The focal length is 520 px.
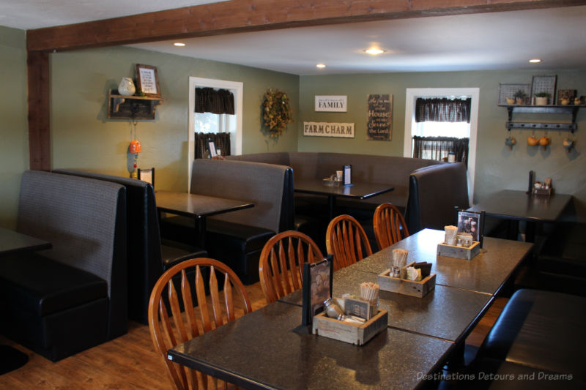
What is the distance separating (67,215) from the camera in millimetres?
3451

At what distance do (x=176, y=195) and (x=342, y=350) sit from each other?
3.21 m

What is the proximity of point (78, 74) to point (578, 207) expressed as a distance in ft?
17.4

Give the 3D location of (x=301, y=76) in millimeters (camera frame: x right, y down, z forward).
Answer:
(118, -1661, 7223)

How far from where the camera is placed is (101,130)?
15.0ft

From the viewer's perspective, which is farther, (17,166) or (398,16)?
(17,166)

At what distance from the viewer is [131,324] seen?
3.49 m

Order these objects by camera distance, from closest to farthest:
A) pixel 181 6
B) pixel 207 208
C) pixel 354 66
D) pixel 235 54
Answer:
pixel 181 6 → pixel 207 208 → pixel 235 54 → pixel 354 66

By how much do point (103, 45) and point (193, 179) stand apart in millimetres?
1849

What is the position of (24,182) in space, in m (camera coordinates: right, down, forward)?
(-2.00, -0.09, 3.84)

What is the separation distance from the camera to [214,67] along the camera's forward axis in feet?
18.7

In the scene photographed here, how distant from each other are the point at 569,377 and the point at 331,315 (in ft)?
3.24

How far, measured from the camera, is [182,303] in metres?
3.88

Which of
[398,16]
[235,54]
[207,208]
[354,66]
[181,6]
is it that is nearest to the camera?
[398,16]

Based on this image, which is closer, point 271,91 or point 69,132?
point 69,132

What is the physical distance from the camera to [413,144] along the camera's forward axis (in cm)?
664

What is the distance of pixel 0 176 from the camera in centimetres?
391

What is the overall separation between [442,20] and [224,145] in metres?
3.37

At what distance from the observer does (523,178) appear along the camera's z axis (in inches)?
236

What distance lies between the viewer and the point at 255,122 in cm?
637

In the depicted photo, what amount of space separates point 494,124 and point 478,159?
44 centimetres

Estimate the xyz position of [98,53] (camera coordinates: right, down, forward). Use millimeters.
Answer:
(-1681, -1228, 4461)
